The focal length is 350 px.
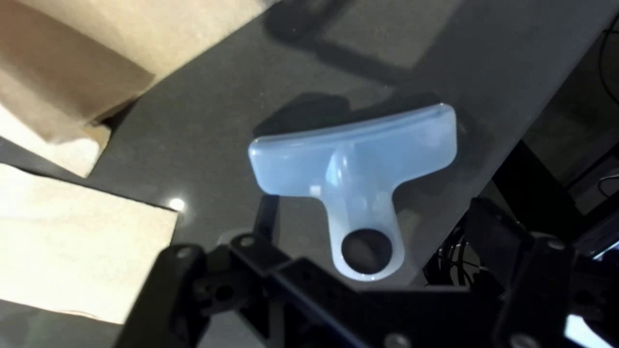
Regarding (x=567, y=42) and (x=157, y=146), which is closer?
(x=567, y=42)

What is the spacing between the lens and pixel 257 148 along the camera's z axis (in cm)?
16.0

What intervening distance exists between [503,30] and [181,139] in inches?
5.79

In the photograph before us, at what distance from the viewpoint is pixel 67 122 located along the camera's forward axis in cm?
11.1

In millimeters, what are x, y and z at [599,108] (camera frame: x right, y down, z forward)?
(905, -206, 1110)

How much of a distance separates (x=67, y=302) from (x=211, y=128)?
0.188m

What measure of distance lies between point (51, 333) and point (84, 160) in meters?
0.195

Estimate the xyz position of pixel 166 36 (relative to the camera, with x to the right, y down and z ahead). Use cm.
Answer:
(-5.6, -5.4, 13.9)

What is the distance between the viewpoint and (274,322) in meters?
0.099

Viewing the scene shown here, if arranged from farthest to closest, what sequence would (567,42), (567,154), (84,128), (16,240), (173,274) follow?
(567,154) > (16,240) > (567,42) > (84,128) > (173,274)

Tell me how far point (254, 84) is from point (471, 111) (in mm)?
98

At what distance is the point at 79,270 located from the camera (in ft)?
0.753

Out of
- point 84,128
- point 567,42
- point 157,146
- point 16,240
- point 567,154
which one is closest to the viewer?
point 84,128

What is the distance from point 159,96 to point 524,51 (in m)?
0.155

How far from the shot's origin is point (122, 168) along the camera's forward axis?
0.593ft

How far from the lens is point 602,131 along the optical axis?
1.158 m

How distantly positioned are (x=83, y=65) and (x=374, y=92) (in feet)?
0.366

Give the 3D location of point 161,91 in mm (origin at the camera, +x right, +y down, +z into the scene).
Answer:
(-65, -37, 155)

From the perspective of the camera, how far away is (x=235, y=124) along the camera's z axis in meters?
0.165

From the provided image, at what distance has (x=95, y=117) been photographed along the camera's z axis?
4.68 inches

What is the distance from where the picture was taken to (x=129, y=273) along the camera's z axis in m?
0.232

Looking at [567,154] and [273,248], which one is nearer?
[273,248]
